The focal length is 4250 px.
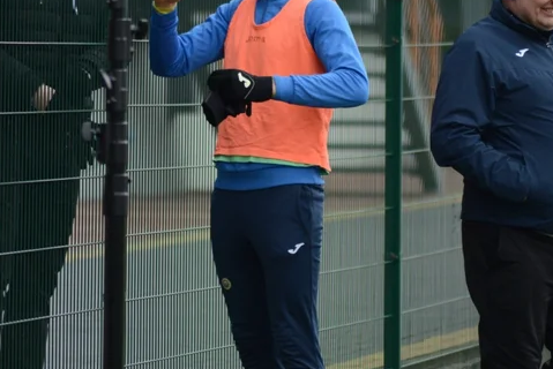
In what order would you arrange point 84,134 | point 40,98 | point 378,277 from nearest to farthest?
1. point 84,134
2. point 40,98
3. point 378,277

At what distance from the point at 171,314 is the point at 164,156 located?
588 millimetres

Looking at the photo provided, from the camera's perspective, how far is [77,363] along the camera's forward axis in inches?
553

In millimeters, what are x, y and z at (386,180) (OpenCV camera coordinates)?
(477, -18, 18503)

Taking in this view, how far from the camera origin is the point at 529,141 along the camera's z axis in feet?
44.9

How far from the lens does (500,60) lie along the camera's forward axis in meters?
13.7

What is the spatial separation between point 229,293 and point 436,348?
5732 millimetres

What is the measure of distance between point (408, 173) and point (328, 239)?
1390mm

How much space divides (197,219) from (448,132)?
2.21 metres

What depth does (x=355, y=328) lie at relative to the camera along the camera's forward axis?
58.9 ft

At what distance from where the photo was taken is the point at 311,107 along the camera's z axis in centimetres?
1366

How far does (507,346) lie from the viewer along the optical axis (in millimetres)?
13805

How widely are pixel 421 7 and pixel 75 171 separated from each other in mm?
5432

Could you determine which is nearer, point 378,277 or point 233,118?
point 233,118

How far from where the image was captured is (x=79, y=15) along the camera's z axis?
1371 centimetres

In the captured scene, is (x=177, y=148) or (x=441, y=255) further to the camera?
(x=441, y=255)

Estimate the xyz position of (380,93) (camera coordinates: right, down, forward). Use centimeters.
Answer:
(45, -39, 1831)

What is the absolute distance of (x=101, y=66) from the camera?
45.9 ft

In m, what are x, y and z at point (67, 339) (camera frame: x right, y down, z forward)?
(-0.68, 0.51, 13.92)

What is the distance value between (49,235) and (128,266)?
1041 mm

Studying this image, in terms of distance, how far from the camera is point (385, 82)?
18343 millimetres

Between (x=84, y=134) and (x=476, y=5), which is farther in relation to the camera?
(x=476, y=5)

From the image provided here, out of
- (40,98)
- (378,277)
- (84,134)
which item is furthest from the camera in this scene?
(378,277)
